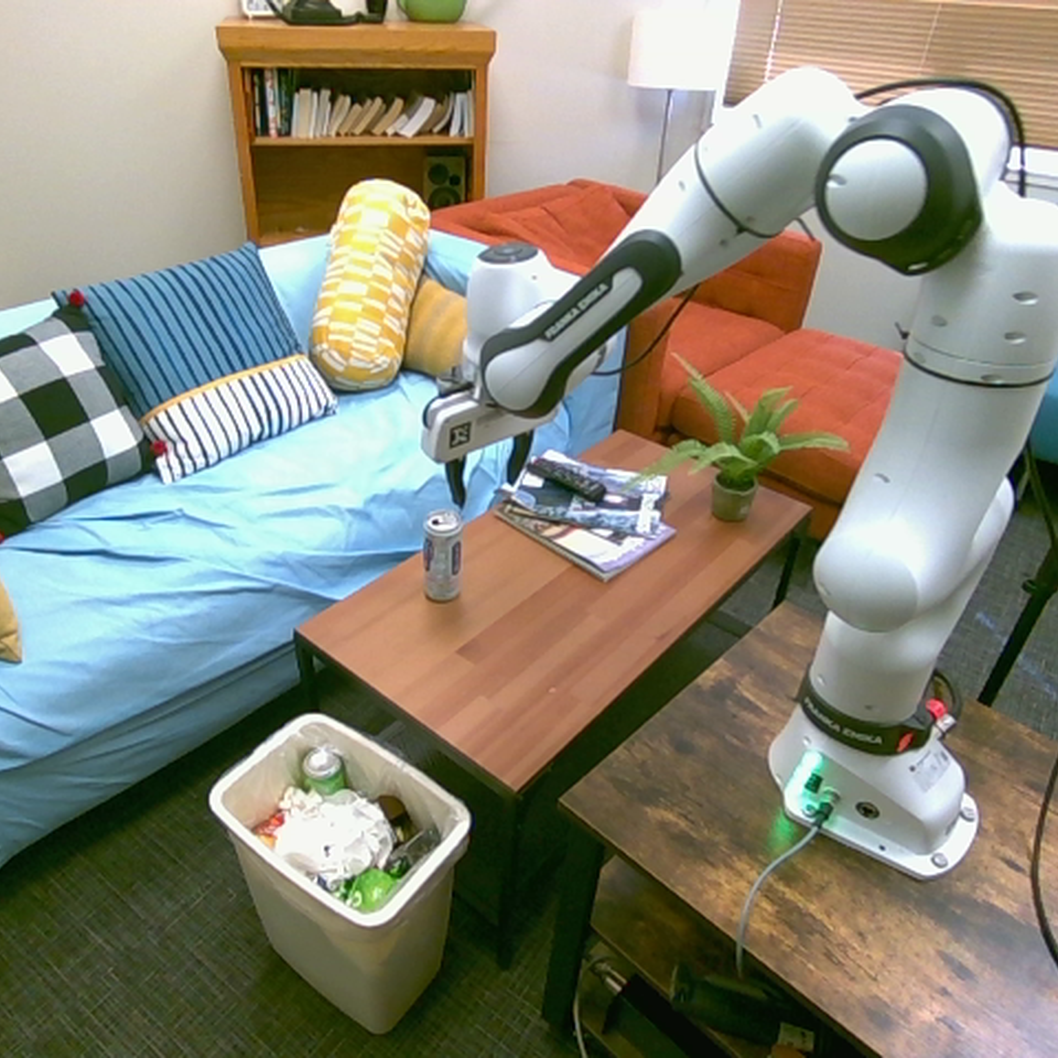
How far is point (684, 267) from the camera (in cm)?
79.5
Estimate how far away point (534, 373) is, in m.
0.892
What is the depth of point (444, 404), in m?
1.058
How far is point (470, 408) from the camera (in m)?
1.069
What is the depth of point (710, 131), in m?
0.747
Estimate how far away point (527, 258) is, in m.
0.962
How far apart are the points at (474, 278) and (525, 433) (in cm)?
25.5
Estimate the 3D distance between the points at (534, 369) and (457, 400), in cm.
19.5
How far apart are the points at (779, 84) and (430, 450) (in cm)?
54.6
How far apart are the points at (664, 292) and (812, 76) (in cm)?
20.2
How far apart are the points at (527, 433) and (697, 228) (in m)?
0.436
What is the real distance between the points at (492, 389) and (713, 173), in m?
0.299
